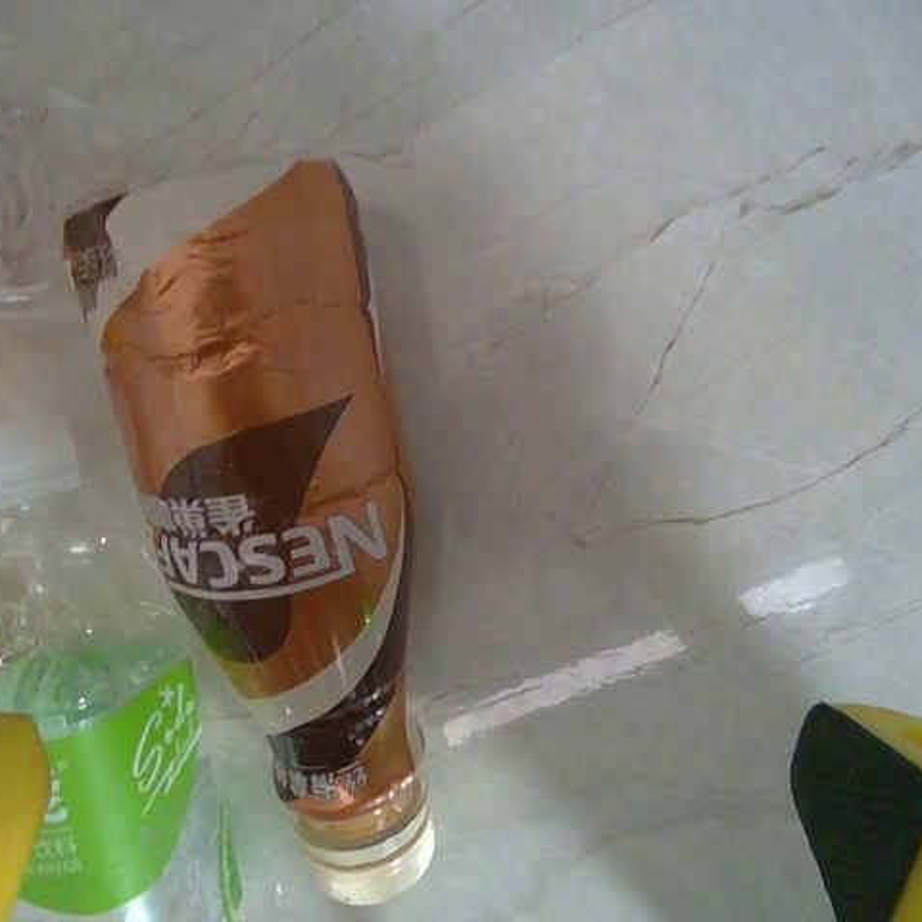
If the green-labelled bottle at (52, 673) were knocked straight sideways toward the closer of the photo's left and right edges, which edge would it head for, left or right? Left
If x-coordinates increased from the right edge toward the left edge, would the brown-labelled bottle at (264, 519) have a lower x-coordinate than the green-labelled bottle at (52, 673)? Yes
Suppose a toy car drives from the brown-labelled bottle at (264, 519) straight to the photo's right side. Does it have to cross the middle of the photo? Yes
